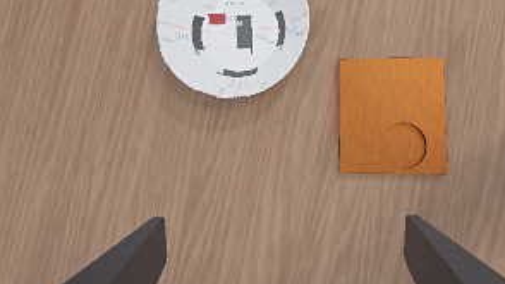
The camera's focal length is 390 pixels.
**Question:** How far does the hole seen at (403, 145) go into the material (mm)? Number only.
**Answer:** 8

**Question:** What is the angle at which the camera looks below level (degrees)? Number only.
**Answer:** 81

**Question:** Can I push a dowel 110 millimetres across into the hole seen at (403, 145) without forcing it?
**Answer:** no

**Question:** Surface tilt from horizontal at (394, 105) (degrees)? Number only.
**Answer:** 0

